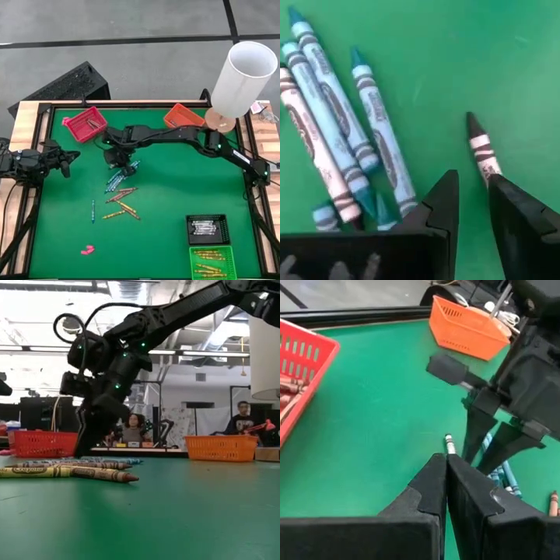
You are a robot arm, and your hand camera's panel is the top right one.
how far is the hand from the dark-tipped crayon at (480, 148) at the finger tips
17 mm
